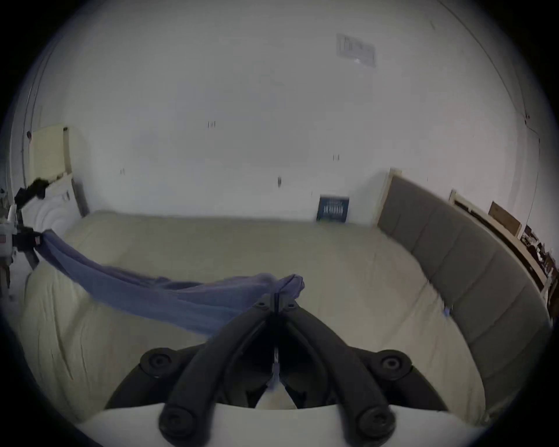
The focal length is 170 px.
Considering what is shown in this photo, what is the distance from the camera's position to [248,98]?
0.59 m

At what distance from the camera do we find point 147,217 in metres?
0.61

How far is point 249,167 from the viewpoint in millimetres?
745

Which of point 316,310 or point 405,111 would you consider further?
point 405,111

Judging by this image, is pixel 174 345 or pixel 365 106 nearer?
pixel 174 345

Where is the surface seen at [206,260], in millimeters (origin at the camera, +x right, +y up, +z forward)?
(-221, -111, 461)

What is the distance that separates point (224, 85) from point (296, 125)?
384mm

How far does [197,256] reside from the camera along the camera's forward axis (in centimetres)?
46.9

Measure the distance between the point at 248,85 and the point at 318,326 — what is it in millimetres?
848

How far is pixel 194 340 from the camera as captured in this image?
0.801 ft

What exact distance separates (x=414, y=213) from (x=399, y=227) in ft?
0.36

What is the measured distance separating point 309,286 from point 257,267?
0.515ft

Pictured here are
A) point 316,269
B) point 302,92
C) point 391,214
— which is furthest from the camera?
point 391,214

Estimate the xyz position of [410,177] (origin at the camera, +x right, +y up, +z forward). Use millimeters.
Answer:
(840, 298, 820)

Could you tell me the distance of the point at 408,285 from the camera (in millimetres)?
399

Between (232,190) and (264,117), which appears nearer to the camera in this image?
(264,117)

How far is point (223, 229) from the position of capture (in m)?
0.61

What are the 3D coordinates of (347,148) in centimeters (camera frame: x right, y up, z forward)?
(33.9, 37.9, 73.2)

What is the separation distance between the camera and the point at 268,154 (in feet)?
2.38

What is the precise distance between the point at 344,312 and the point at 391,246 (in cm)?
40.6

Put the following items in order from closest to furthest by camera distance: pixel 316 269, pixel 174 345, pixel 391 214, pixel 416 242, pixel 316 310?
pixel 174 345 → pixel 316 310 → pixel 316 269 → pixel 416 242 → pixel 391 214

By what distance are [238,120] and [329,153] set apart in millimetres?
454

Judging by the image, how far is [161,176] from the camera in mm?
697
